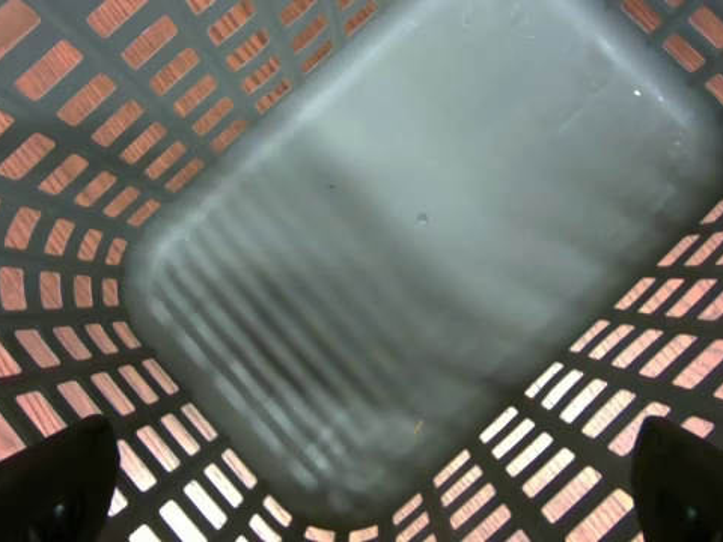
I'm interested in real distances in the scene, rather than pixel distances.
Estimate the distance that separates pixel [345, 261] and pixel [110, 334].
Close to 5.7 in.
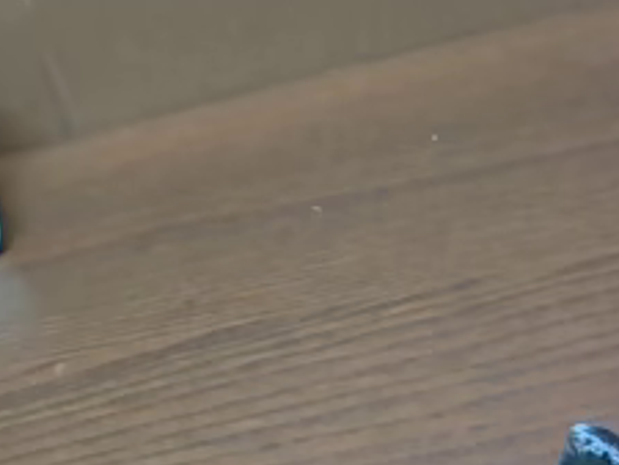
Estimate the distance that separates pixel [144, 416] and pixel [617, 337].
Close to 7.4 in.
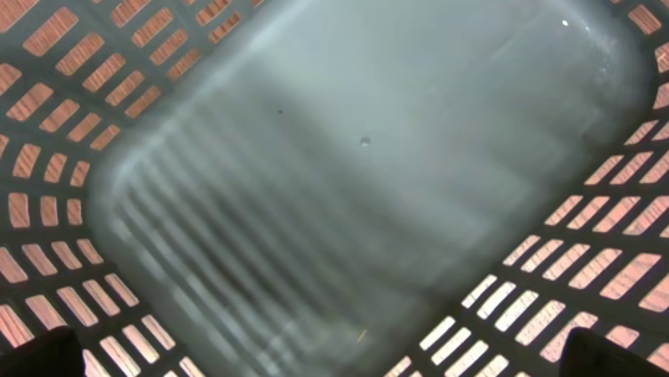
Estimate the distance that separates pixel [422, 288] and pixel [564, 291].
Close to 3.6 in.
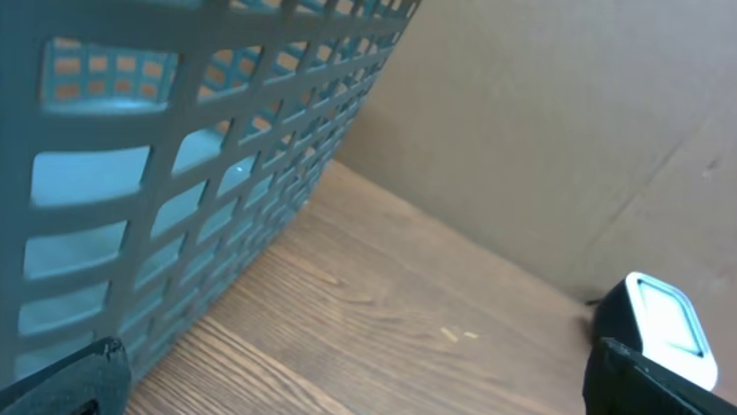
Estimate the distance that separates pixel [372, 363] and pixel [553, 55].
Close to 16.7 in.
